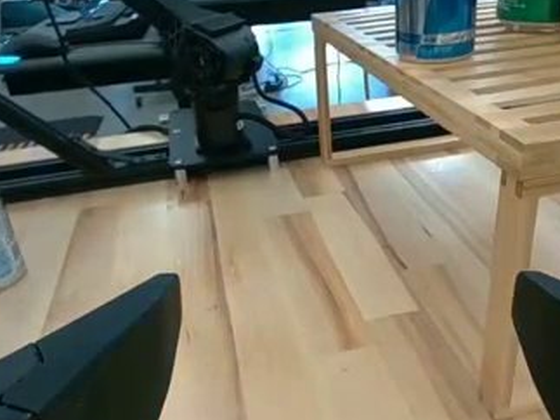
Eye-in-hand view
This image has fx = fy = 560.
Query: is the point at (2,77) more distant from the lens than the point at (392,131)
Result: Yes
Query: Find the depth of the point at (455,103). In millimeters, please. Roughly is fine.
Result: About 290 millimeters
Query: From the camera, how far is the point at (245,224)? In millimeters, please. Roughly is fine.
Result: About 538 millimeters
